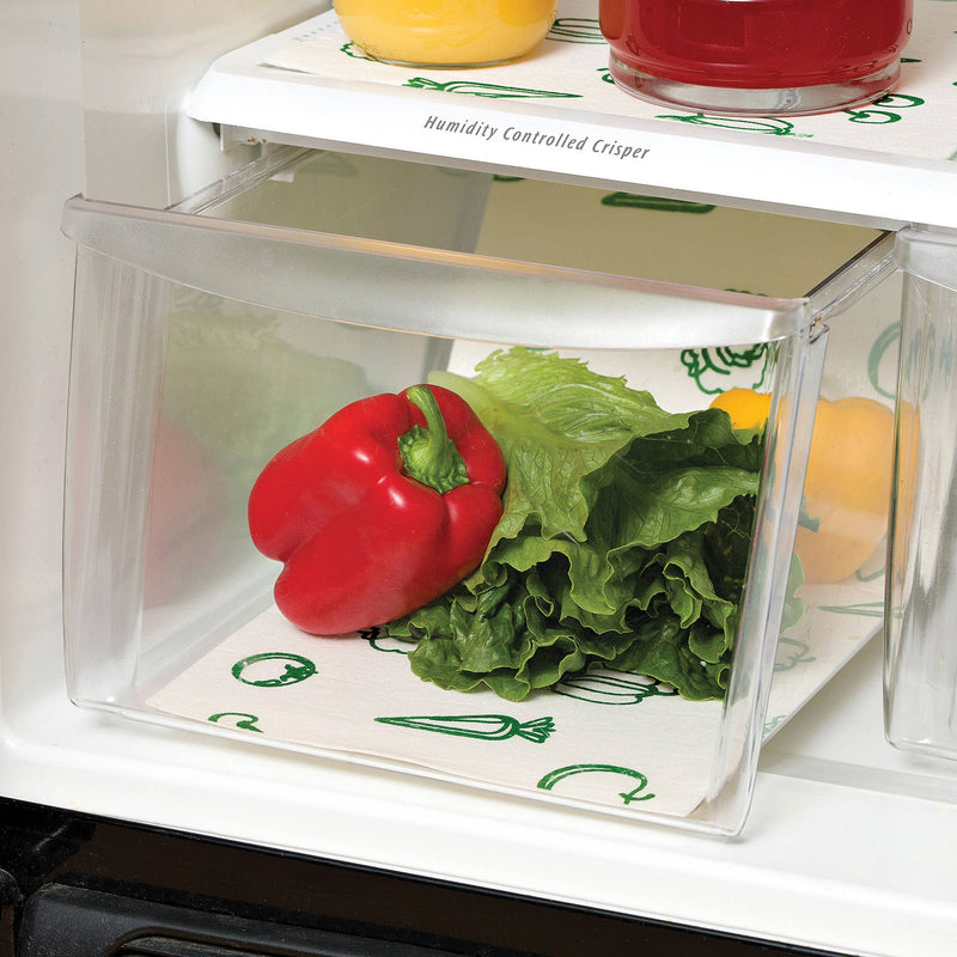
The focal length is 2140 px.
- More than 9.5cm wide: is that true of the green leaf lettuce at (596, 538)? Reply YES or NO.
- YES
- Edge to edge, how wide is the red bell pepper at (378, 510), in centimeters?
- Somewhere near 9.2cm.
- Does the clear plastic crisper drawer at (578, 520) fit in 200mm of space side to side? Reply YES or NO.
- NO
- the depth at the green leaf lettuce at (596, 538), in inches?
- About 35.8in.
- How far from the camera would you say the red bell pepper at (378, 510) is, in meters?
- It's 0.942m away.
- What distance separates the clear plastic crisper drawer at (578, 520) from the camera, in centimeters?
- I'd estimate 90.4cm.
